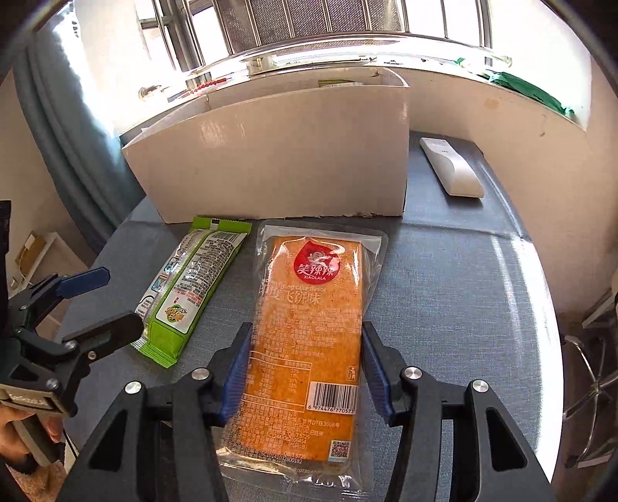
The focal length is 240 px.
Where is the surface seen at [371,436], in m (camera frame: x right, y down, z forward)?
(0.037, 0.094, 0.103)

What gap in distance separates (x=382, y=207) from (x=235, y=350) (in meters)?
0.170

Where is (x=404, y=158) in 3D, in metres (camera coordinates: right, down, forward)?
(0.076, -0.083, 0.157)

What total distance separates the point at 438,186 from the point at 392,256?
0.125 metres

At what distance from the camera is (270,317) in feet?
0.374

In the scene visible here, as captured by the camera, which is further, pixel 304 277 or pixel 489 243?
pixel 489 243

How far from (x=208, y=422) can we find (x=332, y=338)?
0.214 feet

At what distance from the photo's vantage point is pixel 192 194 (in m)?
0.224

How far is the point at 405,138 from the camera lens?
0.473 feet

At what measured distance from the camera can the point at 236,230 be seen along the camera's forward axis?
0.220 metres

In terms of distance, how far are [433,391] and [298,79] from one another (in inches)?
15.02

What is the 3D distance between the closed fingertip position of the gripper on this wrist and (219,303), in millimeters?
83

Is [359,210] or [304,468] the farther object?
[359,210]

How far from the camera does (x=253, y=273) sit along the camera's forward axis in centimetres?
19.0

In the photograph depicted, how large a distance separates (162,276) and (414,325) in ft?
0.687

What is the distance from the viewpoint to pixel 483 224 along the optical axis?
180 millimetres

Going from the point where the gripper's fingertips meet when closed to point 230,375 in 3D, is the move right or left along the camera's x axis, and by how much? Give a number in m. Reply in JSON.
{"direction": "left", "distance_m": 0.028}

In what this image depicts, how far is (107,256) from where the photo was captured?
257 mm

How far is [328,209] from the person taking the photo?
21.3 centimetres

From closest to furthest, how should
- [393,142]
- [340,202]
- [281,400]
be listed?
[281,400]
[393,142]
[340,202]

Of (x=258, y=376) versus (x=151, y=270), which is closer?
(x=258, y=376)

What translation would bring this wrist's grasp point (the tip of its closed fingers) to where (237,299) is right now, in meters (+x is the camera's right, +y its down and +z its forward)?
(-0.052, -0.012, 0.048)

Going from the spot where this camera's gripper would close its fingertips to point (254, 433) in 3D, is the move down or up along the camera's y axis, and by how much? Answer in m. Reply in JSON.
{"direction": "down", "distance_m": 0.036}

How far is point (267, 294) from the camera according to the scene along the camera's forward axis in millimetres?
122

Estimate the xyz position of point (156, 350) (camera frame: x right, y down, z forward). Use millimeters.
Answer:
(-116, 65, 152)

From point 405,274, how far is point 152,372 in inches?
8.24

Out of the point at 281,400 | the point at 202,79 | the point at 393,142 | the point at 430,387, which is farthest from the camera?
the point at 202,79
